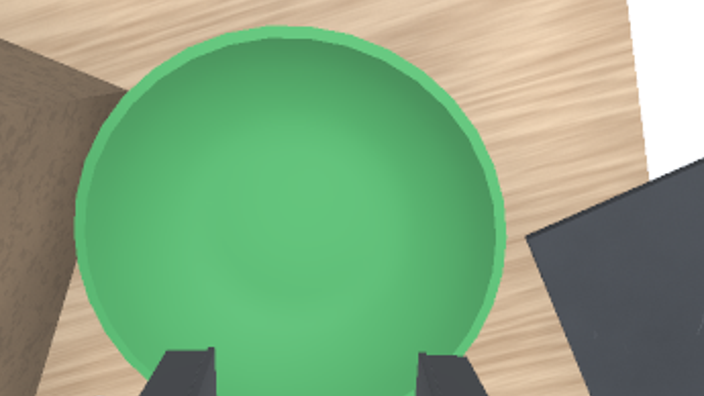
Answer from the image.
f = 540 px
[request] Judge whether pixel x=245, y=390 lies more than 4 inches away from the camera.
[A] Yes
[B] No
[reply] A
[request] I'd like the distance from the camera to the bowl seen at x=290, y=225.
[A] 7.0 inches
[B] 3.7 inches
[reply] A
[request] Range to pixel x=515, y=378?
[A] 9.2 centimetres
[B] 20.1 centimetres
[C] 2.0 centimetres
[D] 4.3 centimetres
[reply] B
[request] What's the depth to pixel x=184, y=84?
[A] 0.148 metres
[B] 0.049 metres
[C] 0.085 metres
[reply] A
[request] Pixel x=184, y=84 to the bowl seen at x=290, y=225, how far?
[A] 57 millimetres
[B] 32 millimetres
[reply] A
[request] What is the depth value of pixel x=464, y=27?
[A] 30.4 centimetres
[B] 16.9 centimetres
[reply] B
